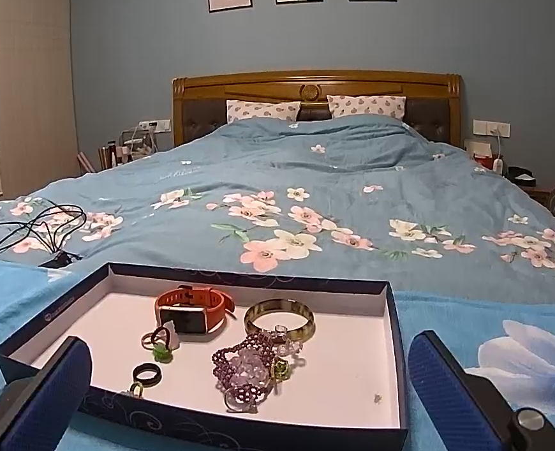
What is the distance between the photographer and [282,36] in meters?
2.218

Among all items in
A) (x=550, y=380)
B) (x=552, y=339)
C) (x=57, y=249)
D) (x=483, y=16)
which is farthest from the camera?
(x=483, y=16)

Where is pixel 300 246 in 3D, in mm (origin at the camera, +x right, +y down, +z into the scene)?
(38, 36, 663)

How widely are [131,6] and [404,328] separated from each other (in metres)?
2.850

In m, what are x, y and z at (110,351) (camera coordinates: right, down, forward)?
(-0.142, 0.108, 0.301)

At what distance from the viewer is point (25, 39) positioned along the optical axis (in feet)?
6.783

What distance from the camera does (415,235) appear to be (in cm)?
84.7

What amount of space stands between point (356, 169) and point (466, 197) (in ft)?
1.713

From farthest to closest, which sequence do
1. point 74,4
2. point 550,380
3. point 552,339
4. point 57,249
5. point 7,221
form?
point 74,4 > point 7,221 > point 57,249 > point 552,339 > point 550,380

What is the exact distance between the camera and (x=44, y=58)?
90.12 inches

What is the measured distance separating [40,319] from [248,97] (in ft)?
7.134

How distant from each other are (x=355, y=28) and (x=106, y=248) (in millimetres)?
2046

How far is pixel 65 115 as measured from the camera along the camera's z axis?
2.593 metres

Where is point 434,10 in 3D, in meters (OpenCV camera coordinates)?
(0.962, -1.277, 1.957)

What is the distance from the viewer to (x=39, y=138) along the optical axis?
2.369 metres

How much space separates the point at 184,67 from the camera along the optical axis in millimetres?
2416

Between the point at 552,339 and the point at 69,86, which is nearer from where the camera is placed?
the point at 552,339

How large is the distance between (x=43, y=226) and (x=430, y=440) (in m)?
1.031

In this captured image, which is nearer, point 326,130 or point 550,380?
point 550,380

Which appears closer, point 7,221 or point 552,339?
point 552,339

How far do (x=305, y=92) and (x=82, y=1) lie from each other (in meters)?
1.907

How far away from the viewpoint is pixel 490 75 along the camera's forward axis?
1998mm

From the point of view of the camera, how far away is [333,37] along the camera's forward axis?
7.076 ft
